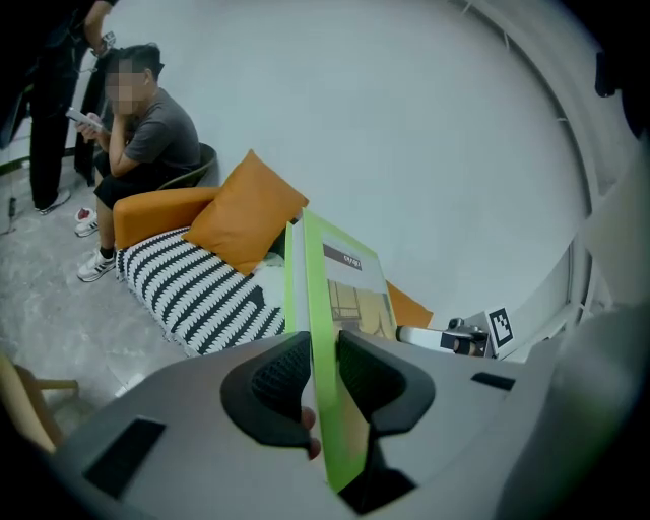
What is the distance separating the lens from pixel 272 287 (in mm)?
724

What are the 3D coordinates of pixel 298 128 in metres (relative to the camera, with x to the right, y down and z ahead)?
(-0.135, -0.715, 0.693)

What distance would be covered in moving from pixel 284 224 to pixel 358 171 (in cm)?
46.7

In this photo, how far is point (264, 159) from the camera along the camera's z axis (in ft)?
2.571

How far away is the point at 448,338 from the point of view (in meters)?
0.145

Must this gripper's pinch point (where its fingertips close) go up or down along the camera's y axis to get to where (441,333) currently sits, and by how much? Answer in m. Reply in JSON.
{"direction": "down", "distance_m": 0.042}

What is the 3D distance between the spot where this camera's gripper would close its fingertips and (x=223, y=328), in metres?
0.555

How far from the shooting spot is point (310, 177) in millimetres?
776

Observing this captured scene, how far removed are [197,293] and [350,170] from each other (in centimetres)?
89.4

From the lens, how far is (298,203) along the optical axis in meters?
0.776

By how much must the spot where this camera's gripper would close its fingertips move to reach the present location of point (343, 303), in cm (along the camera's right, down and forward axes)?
(0.9, -1.6, 1.3)

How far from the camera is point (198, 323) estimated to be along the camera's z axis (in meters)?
0.421

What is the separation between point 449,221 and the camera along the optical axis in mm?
686

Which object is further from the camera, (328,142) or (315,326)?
(328,142)

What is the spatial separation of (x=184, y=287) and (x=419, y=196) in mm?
1139

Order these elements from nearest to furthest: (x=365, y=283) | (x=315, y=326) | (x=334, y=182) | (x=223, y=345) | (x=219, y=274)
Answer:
(x=315, y=326) → (x=365, y=283) → (x=223, y=345) → (x=219, y=274) → (x=334, y=182)

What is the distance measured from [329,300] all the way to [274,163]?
92.8 cm

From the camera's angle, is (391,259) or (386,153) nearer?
(386,153)

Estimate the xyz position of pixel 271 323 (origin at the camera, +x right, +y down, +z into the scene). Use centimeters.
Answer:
(-22.2, 28.7, 62.0)

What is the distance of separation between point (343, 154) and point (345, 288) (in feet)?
2.667

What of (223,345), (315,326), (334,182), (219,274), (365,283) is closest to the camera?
(315,326)

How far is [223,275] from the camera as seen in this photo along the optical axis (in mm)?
617

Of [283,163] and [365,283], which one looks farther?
[283,163]

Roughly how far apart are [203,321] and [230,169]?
93.3cm

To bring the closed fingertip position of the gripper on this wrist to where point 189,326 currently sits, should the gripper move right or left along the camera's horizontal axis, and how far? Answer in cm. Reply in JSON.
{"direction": "left", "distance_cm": 45.7}

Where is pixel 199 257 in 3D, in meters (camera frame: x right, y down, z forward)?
(-0.553, -0.001, 0.581)

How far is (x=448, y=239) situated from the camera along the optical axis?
71.3 centimetres
